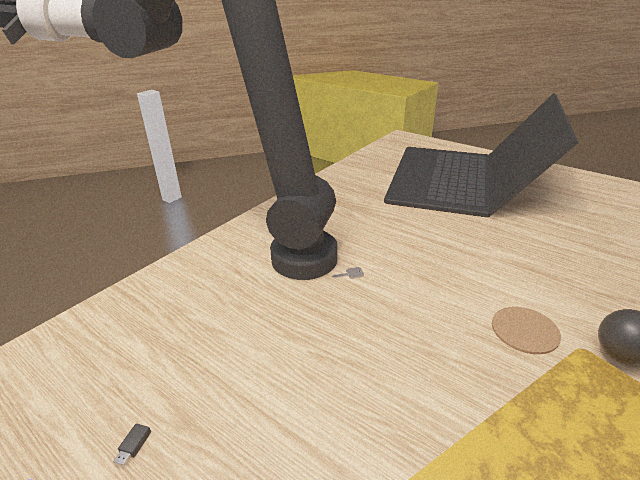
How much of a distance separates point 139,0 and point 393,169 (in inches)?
25.03

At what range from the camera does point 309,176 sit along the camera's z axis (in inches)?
24.60

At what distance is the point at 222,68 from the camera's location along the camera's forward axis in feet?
8.099

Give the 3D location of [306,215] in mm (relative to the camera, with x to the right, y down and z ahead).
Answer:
(-19, -35, 621)

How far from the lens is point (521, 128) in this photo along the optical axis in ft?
3.237

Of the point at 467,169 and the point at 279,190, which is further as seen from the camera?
the point at 467,169

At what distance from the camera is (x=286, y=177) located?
0.614m

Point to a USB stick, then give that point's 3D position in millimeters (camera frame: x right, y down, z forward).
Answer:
(132, 444), at (-192, 209, 445)

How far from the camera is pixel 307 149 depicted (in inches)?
24.23

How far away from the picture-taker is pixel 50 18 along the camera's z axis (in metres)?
0.622

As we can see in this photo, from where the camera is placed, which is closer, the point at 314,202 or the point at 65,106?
the point at 314,202

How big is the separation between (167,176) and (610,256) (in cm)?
193.1

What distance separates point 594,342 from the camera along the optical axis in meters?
0.564

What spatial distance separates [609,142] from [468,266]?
2.773 meters

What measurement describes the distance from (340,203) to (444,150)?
1.217ft

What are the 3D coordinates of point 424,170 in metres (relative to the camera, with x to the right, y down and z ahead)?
(0.240, -0.160, 0.996)

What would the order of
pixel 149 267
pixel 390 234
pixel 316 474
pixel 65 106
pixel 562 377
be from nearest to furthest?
pixel 316 474
pixel 562 377
pixel 149 267
pixel 390 234
pixel 65 106

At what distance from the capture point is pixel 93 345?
57.5cm
